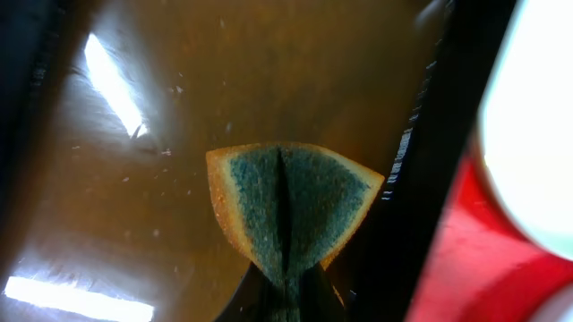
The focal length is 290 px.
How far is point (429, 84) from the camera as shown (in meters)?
0.155

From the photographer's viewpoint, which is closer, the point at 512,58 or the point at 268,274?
the point at 268,274

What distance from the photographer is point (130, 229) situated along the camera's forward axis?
0.457 feet

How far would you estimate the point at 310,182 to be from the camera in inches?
3.47

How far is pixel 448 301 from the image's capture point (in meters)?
0.170

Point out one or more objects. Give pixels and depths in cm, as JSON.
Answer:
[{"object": "black tub", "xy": [134, 179], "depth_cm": 13.8}]

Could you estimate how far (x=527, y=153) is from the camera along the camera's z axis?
0.162m

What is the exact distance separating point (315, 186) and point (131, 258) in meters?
0.107

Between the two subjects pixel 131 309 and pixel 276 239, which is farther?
pixel 131 309

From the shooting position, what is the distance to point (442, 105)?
5.57 inches

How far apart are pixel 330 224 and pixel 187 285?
9.8cm

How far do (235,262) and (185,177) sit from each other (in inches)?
1.96

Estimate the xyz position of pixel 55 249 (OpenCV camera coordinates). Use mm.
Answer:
(-108, 41, 134)

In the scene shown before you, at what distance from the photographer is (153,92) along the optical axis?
138mm

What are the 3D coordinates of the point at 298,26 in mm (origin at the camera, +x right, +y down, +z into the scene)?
(6, -68, 146)

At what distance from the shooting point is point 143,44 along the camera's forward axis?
0.444ft

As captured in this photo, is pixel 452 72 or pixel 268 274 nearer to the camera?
pixel 268 274

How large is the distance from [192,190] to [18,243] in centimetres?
8.1
